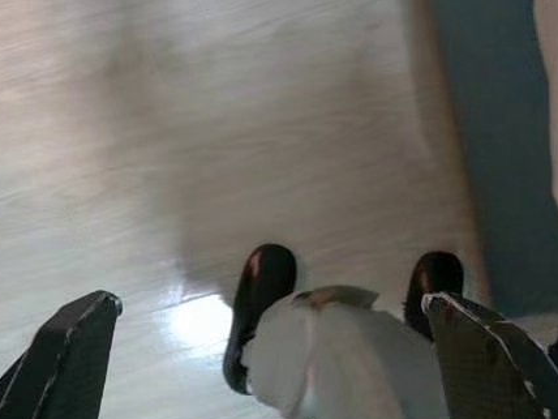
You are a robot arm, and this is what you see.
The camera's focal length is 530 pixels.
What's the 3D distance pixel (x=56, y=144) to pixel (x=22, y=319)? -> 22.1 cm
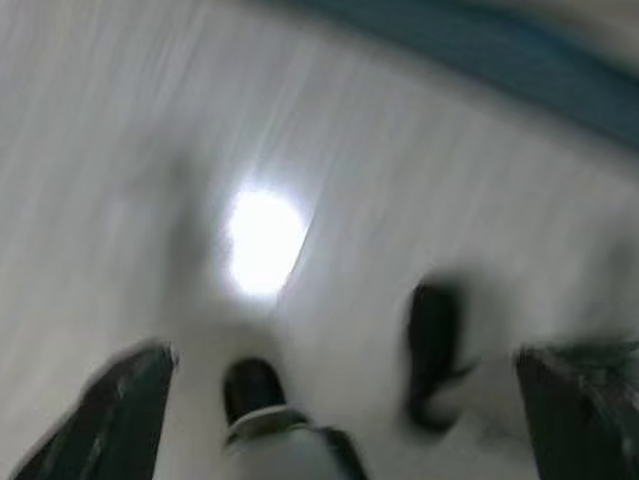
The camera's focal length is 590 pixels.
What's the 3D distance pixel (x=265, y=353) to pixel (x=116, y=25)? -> 37.1 cm
